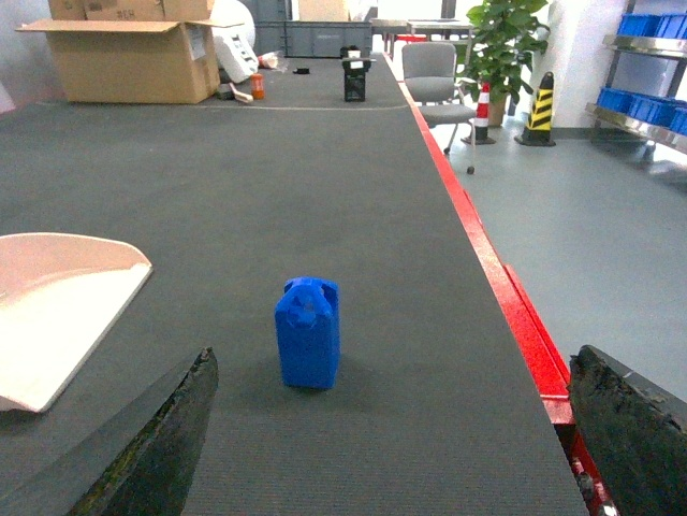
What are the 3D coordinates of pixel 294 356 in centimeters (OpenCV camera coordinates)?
(-4.6, 7.4, 35.1)

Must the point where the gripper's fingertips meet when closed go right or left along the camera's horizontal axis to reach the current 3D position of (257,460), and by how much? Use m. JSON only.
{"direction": "left", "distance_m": 0.078}

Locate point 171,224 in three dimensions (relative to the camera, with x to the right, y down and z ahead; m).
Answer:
(-0.281, -0.065, 0.667)

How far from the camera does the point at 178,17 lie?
1332 mm

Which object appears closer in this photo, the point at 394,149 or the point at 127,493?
the point at 127,493

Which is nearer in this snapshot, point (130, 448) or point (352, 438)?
point (130, 448)

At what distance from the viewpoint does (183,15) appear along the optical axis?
1.336m

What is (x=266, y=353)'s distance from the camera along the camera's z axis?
40.9 centimetres

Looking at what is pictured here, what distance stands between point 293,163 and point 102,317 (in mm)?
571

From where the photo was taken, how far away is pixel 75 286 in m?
0.497

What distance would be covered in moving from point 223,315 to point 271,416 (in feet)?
0.501

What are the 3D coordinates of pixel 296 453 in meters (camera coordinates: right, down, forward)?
(-0.041, 0.140, 0.319)

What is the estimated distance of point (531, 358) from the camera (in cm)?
41.1

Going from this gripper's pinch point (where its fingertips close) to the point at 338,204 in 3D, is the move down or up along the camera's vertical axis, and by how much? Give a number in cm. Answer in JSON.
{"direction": "up", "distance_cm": 12.8}

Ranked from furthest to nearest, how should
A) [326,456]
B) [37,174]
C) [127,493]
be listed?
[37,174]
[326,456]
[127,493]

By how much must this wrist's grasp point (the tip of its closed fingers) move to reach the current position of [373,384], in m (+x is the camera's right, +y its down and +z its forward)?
(0.010, 0.081, 0.274)

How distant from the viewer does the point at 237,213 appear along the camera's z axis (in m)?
0.703

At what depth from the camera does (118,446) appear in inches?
2.66

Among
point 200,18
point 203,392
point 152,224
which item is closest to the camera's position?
point 203,392

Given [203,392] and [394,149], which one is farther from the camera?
[394,149]

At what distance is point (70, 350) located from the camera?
1.312ft

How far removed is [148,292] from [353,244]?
0.272 m

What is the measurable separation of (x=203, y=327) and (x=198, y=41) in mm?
1338

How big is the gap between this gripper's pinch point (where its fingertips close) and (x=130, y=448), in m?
0.056

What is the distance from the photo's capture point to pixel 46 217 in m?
0.683

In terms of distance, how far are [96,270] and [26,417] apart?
0.217 metres

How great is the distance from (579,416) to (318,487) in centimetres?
24.9
